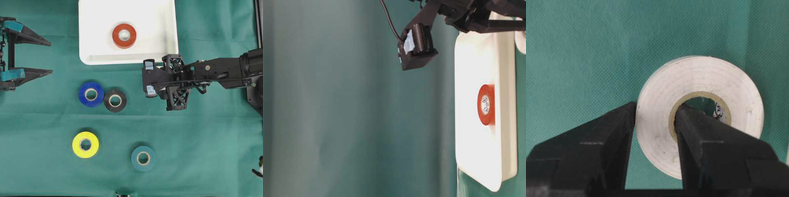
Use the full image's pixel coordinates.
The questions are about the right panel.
the white tape at (661, 106) z-depth - 14.3 cm
the spot at (537, 26) depth from viewpoint - 15.7 cm
the spot at (671, 161) camera range - 15.4 cm
depth to the spot at (723, 114) - 14.8 cm
true distance the spot at (723, 114) to the white tape at (661, 106) - 3.5 cm
